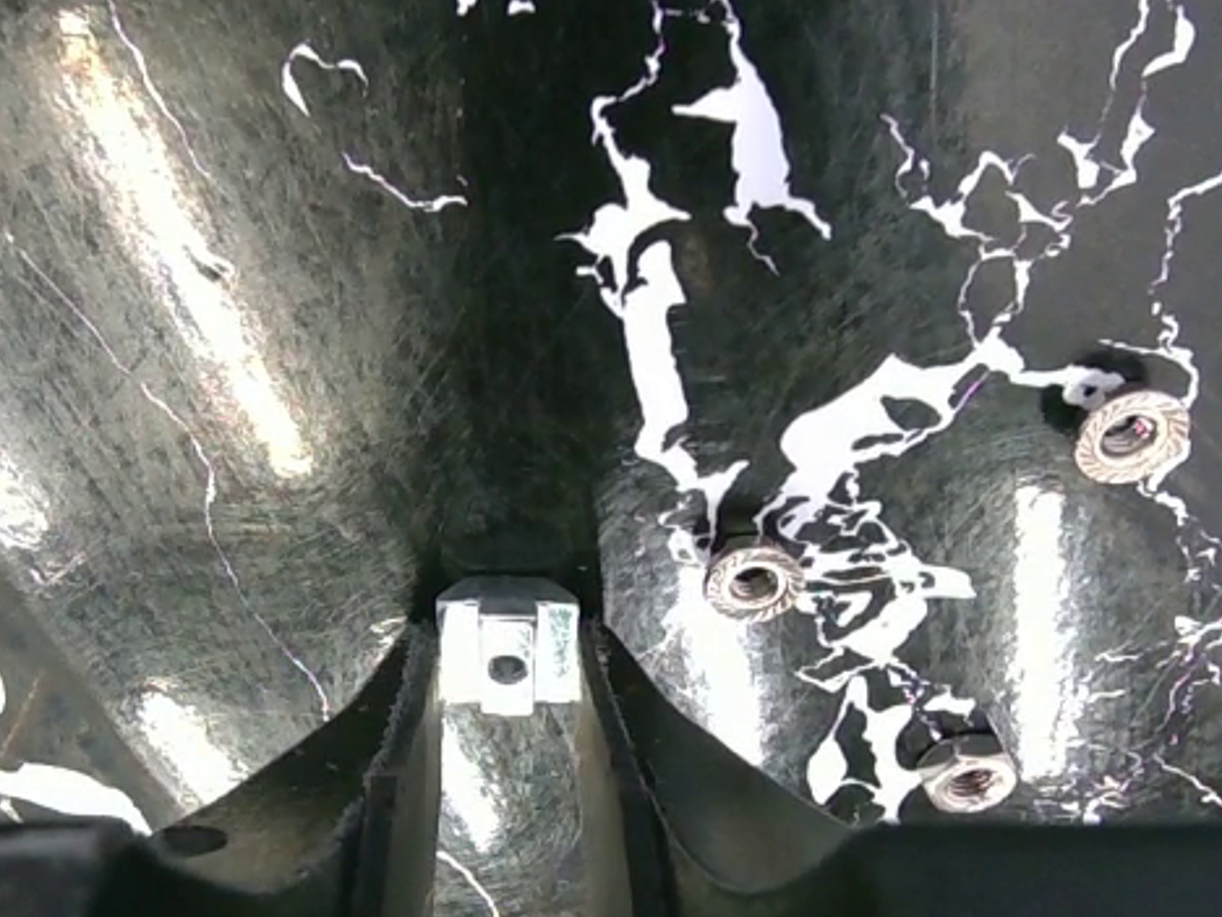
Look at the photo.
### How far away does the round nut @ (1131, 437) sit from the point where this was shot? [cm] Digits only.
12.7

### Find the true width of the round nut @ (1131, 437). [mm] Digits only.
13

